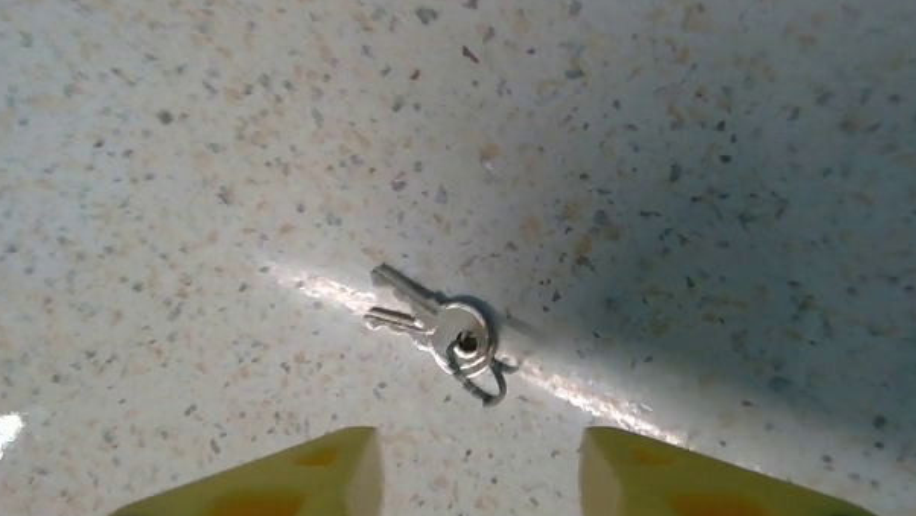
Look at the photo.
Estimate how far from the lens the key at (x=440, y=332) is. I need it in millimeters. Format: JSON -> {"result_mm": 131}
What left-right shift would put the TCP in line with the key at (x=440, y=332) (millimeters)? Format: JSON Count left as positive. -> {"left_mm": 9}
